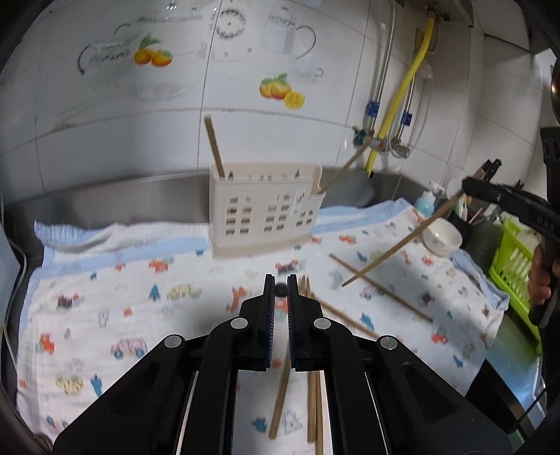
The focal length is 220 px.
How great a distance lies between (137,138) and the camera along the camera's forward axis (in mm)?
273

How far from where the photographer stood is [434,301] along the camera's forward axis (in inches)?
12.85

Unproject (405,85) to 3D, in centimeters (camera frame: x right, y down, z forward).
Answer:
(30.7, -35.2, 38.5)

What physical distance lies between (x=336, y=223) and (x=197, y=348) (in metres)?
0.469

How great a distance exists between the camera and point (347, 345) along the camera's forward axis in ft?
0.216

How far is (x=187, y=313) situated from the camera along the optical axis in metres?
0.244

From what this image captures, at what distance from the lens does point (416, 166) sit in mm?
606

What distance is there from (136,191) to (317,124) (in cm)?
38.1

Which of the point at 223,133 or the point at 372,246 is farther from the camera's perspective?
the point at 372,246

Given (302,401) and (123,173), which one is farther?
(123,173)

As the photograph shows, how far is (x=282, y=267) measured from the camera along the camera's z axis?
35.1 cm

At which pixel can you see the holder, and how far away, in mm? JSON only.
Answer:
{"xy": [263, 214], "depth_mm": 323}

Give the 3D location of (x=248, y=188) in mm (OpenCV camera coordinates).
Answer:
(-45, -51, 285)

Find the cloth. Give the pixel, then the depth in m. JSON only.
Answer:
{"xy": [105, 298], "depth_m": 0.218}

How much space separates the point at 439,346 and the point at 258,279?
324 millimetres

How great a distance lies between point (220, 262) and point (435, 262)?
19.61 inches

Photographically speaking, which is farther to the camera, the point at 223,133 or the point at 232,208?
the point at 223,133

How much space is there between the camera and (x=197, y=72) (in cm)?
26.1

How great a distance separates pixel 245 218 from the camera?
31.5cm
